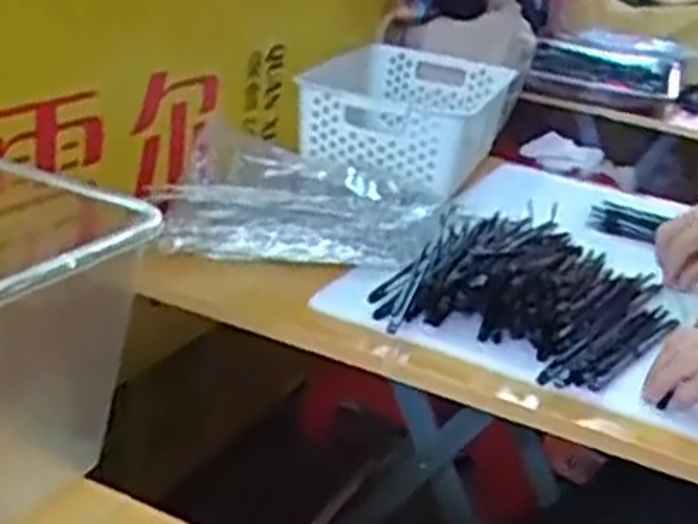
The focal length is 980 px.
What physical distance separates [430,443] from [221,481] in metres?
0.67

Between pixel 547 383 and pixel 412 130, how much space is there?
0.39 metres

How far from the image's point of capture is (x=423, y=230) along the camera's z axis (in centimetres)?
94.2

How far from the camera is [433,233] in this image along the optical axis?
0.93 m

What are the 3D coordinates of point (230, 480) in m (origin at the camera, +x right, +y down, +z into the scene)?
(-0.187, 0.343, 1.555)

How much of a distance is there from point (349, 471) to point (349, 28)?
2.162ft

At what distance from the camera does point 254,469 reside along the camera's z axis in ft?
5.05

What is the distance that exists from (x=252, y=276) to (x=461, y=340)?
0.644ft

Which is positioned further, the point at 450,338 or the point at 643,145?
the point at 643,145

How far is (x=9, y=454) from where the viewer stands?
0.49 metres

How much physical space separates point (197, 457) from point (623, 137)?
82.5cm

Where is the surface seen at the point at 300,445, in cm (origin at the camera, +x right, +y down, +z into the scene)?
(-7.4, 28.1, 150.8)

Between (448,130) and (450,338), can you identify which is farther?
(448,130)

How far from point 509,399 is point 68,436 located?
13.65 inches

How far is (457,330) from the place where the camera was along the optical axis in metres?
0.78

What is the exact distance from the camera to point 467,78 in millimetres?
1265

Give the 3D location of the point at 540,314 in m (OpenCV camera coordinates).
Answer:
(0.150, 0.041, 0.763)

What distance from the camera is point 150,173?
0.93 meters

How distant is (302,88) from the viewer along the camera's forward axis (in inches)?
40.89

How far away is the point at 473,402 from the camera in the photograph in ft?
2.39

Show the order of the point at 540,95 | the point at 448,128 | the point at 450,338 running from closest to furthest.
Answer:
the point at 450,338, the point at 448,128, the point at 540,95

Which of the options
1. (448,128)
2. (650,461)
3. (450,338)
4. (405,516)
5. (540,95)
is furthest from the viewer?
(540,95)
